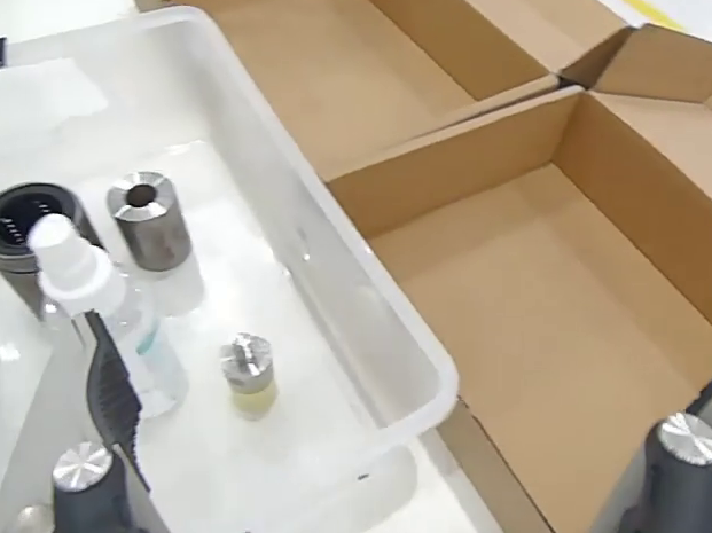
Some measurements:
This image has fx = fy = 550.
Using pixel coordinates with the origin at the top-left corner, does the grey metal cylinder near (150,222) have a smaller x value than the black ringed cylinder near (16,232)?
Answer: No
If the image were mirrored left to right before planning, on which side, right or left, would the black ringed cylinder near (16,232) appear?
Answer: Right
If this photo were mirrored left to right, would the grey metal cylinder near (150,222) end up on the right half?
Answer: Yes
